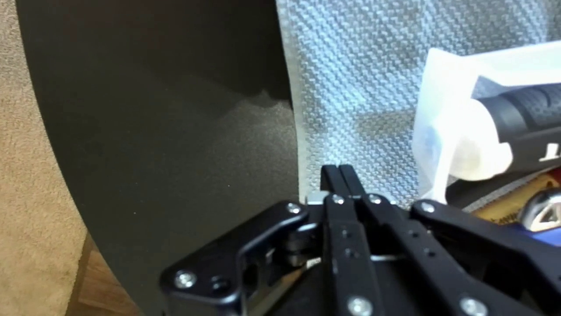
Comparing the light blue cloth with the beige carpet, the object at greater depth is the beige carpet.
